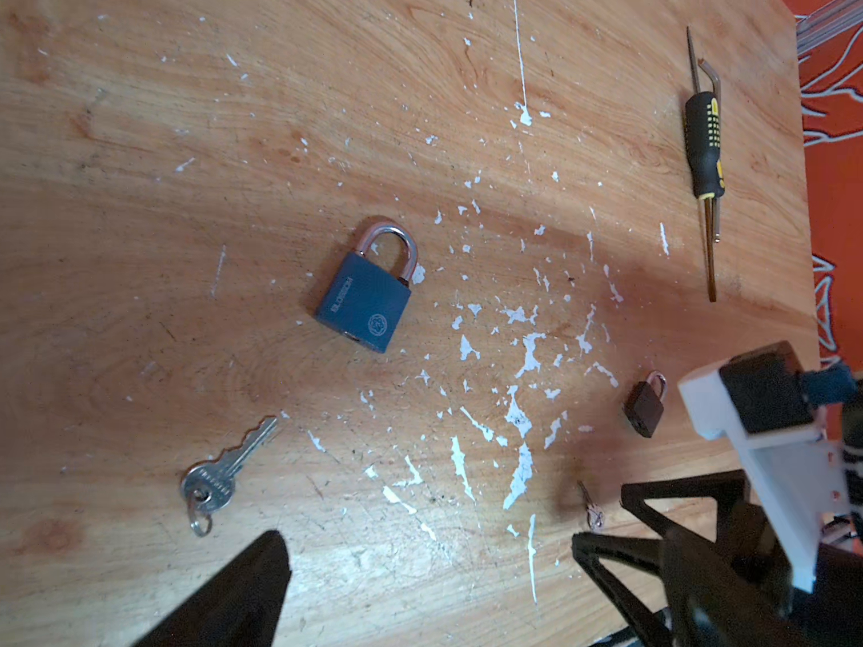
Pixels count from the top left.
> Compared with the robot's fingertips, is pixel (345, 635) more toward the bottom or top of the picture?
bottom
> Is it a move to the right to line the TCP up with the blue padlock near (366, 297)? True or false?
false
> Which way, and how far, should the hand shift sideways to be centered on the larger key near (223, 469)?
left by 4.1 inches
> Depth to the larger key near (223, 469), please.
about 6.4 inches
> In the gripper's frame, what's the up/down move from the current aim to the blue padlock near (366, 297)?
up by 0.6 inches
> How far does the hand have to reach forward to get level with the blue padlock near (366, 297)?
about 4.5 inches
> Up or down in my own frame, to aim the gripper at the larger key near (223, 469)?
down
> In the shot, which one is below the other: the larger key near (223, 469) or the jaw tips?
the jaw tips
